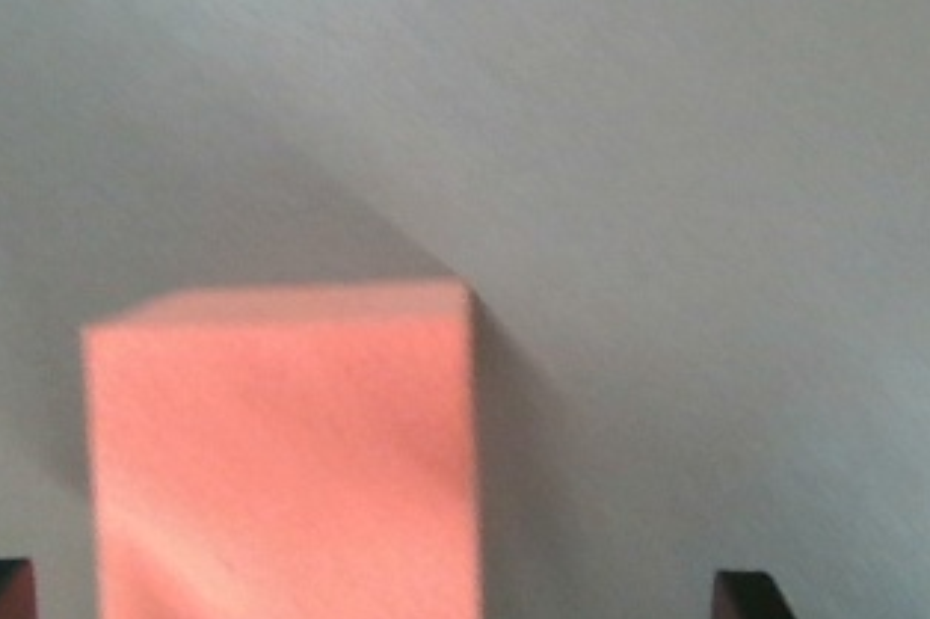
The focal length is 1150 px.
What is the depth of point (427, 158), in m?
0.24
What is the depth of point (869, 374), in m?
0.24
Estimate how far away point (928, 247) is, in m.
0.23
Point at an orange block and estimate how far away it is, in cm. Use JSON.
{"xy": [282, 454], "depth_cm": 17.7}
